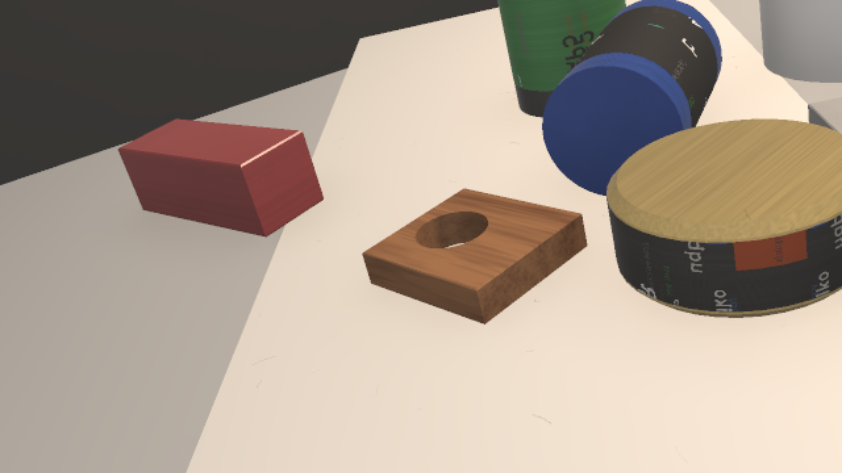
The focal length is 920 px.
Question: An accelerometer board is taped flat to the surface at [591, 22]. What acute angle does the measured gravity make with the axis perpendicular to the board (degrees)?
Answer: Around 90°

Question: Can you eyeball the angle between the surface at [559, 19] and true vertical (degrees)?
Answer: Around 0°

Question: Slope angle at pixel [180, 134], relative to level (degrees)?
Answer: Around 0°

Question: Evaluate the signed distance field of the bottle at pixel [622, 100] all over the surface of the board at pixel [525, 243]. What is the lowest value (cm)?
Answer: Around 2.8 cm

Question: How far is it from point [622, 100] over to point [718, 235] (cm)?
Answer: Around 10.0 cm

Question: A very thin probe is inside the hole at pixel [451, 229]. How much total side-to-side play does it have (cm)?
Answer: Around 2.9 cm

